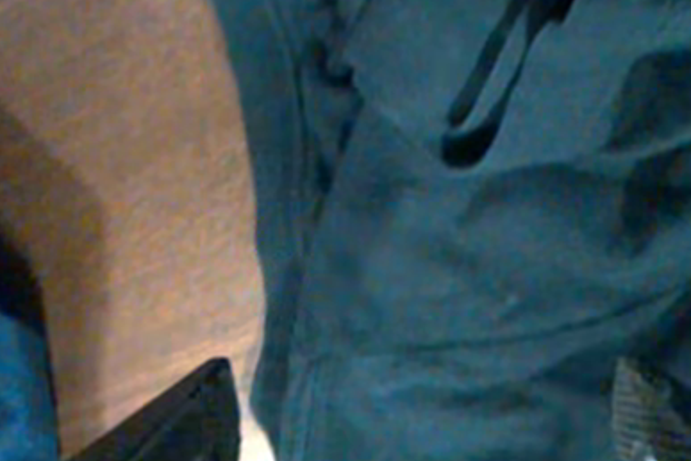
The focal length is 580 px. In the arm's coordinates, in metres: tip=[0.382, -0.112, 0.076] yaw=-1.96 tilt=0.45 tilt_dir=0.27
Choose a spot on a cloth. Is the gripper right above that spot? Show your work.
Cloth: pixel (616, 74)
Where the gripper would land: (503, 273)
Gap right in the image ≈ 0.029 m
Gap up in the image ≈ 0.055 m
Image right, in the arm's axes = (cos(yaw), sin(yaw)) = (cos(-1.96), sin(-1.96)) = (-0.379, -0.925)
Image up, in the arm's axes = (-sin(yaw), cos(yaw)) = (0.925, -0.379)
Move = gap right · image right + gap up · image up = 0.029 · (-0.379, -0.925) + 0.055 · (0.925, -0.379) = (0.040, -0.048) m
Goal = tip + move = (0.382, -0.112) + (0.040, -0.048) = (0.422, -0.160) m
Distance to move = √(0.040² + (-0.048)²) = 0.062 m
Lined up (within 0.02 m)? 0.062 ≥ 0.02, so no
